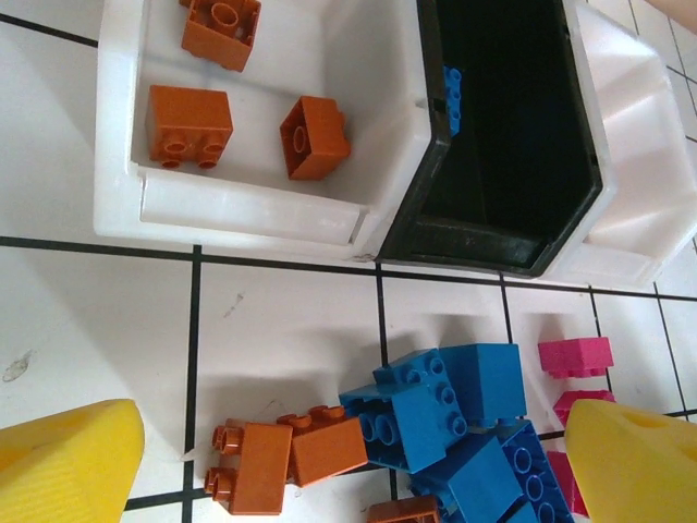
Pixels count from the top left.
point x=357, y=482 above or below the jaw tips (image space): below
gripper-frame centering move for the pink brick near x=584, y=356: right: 14.6 cm; down: 9.8 cm
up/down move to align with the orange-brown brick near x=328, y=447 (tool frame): down: 7.1 cm
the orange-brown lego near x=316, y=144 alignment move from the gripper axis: left: 1.7 cm; up: 3.2 cm
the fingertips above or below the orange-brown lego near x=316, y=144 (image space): below
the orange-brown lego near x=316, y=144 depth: 20.6 cm
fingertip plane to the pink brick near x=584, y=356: 14.5 cm
